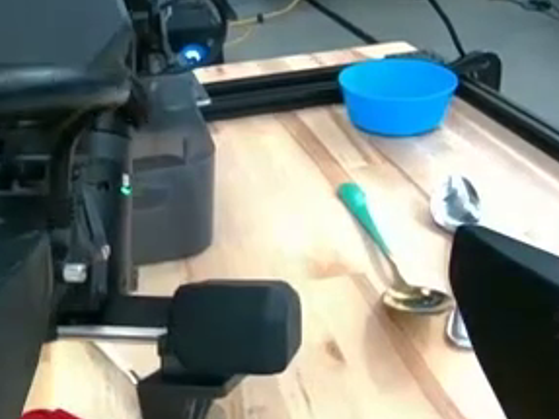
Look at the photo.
In this image, the depth of point (487,273) is roughly 11cm.
In this image, the depth of point (187,260) is roughly 48cm.
In this image, the depth of point (2,418) is roughly 8cm.
In this image, the depth of point (542,228) is roughly 51cm.
In this image, the depth of point (357,262) is roughly 48cm.
In this image, the depth of point (306,178) is roughly 59cm.
